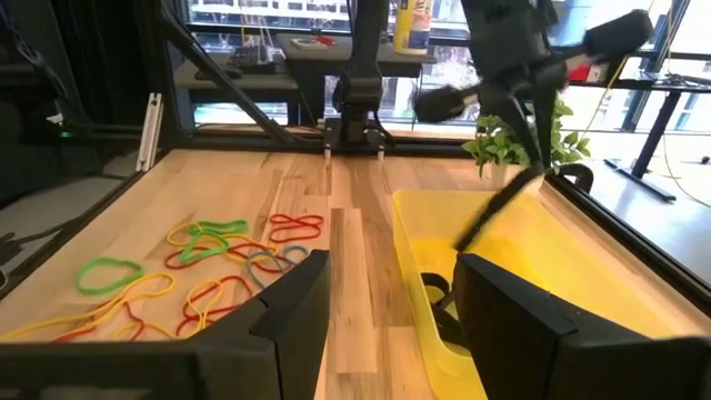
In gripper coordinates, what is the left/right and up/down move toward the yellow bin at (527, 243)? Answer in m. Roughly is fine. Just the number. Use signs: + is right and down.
(+0.21, +0.16)
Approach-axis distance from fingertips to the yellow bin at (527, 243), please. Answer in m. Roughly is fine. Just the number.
0.32
